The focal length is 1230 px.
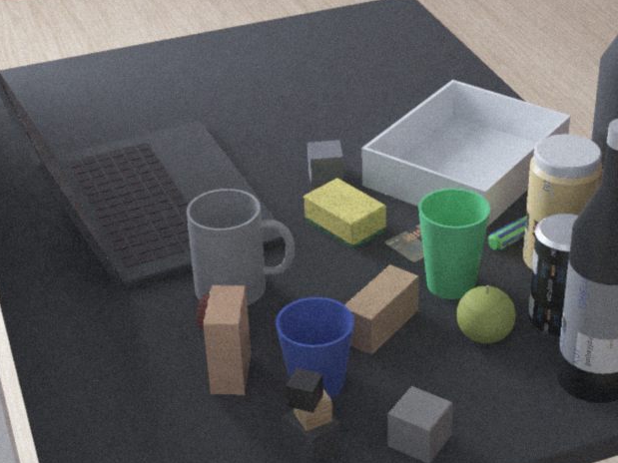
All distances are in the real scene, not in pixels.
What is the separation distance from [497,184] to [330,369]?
38.1cm

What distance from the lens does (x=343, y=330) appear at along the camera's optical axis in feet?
4.144

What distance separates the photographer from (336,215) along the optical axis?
1469 mm

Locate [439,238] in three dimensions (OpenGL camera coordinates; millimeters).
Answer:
(142, -8, -1336)

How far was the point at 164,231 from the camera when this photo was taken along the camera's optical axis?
1.497 m

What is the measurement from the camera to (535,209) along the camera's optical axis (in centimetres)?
137.4

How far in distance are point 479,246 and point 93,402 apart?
1.473ft

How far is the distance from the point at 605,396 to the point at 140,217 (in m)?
0.613

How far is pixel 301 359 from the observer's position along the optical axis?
1.223 meters

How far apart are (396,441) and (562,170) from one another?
0.357 m

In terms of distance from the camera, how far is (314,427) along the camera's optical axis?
1175 mm

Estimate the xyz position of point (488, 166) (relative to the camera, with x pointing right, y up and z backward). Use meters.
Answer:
(0.236, 0.086, -1.612)

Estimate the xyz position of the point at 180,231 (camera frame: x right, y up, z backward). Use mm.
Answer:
(-157, 1, -1497)

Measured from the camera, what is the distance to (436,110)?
1.679 metres

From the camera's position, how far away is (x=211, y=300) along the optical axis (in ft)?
4.102

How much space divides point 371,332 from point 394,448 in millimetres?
145

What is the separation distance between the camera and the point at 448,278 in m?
1.370
